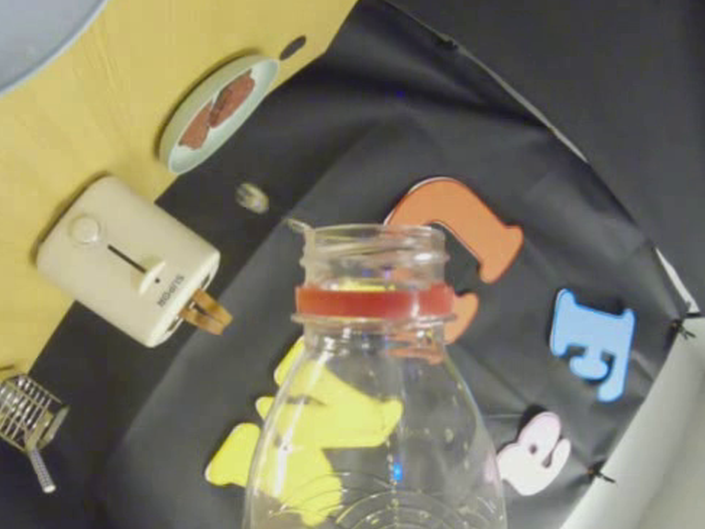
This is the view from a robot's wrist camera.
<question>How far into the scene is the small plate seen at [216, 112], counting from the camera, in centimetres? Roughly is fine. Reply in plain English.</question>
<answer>The camera is separated from the small plate seen at [216, 112] by 54 cm.</answer>
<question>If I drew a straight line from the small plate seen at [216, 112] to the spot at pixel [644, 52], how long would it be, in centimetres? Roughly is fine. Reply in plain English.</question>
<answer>Going straight from the small plate seen at [216, 112] to the spot at pixel [644, 52] covers 89 cm.</answer>
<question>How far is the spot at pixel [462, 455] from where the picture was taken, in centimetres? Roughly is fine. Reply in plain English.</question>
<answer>Measured from the camera, the spot at pixel [462, 455] is 8 cm away.</answer>
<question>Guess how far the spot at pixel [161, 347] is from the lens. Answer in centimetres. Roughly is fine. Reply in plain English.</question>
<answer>The spot at pixel [161, 347] has a depth from the camera of 73 cm.</answer>
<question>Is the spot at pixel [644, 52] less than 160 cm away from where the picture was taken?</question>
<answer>Yes</answer>
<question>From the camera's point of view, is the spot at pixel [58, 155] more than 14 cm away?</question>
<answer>Yes</answer>
